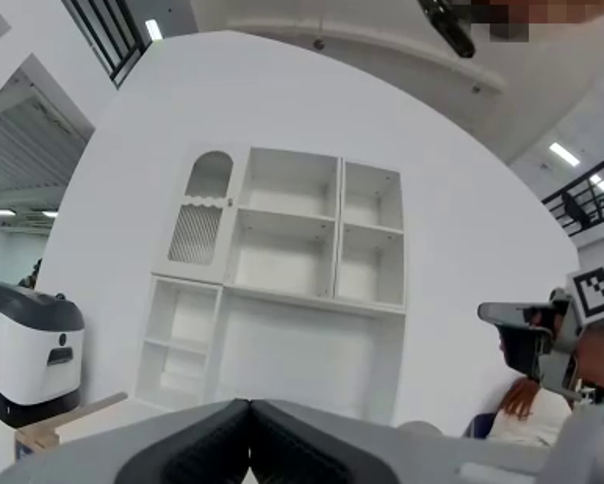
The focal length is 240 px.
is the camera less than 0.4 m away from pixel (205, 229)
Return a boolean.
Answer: False
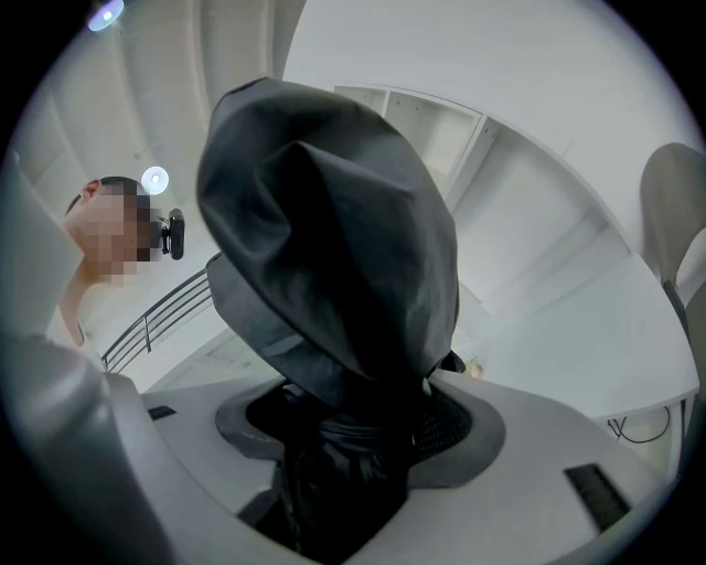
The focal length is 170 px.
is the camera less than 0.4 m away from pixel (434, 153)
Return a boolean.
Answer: False
